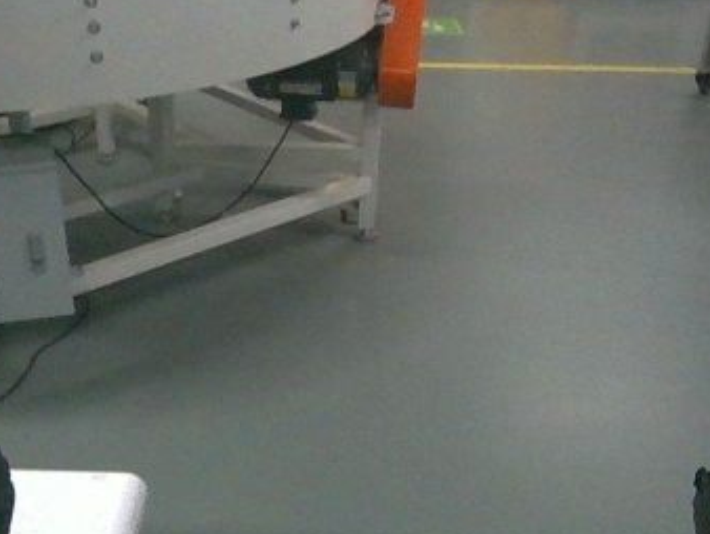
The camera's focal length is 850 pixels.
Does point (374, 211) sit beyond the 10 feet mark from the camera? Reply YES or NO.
NO
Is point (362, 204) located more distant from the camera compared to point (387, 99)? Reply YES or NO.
YES
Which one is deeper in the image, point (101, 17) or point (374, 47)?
point (374, 47)
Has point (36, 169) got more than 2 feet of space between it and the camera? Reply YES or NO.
YES
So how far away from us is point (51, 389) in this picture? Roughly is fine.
around 6 feet
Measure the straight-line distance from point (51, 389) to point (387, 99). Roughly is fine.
around 3 feet
